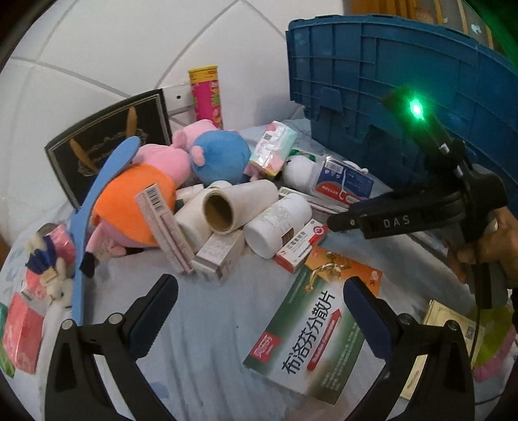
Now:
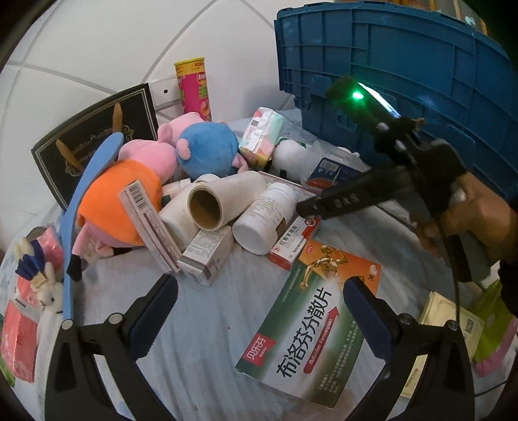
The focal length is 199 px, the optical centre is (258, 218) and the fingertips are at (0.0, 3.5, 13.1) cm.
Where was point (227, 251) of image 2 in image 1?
[239, 254]
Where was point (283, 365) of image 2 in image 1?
[288, 363]
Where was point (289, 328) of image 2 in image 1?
[294, 327]
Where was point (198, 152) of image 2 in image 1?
[212, 159]
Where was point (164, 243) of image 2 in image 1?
[178, 245]
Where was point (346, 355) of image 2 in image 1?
[348, 354]
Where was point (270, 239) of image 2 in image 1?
[279, 243]
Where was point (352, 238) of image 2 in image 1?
[356, 246]
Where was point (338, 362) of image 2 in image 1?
[340, 361]
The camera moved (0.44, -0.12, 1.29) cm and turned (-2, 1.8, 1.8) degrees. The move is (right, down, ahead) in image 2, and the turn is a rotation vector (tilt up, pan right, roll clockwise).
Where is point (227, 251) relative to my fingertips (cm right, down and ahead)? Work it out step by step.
Same point in image 1: (239, 254)
Lens distortion: small
Without the rotation = (239, 254) rotated by (2, -1.8, -1.8) degrees = (234, 248)
Shift in x = 234 - 227 = 7 px, too small to triangulate
Depth by eye ≈ 20.8 cm
Right of the camera = (x - centre x) * depth / focal length = (227 - 258) * 20.8 / 199 = -3.2 cm
Down from the camera = (y - centre y) * depth / focal length = (251 - 218) * 20.8 / 199 = 3.4 cm
From the fingertips = (right, down, depth) - fingertips = (-3.2, 3.4, 20.8) - (0.0, 3.5, 13.1) = (-3.2, -0.1, 7.7) cm
Between the fingers? no
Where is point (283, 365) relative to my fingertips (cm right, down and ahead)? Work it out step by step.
Same point in image 1: (288, 363)
Lens distortion: too large to triangulate
Depth by eye ≈ 11.7 cm
Right of the camera ≈ 1.9 cm
Down from the camera ≈ 10.9 cm
From the fingertips = (right, down, depth) - fingertips = (1.9, 10.9, 11.7) - (0.0, 3.5, 13.1) = (1.9, 7.4, -1.4) cm
Between the fingers? no
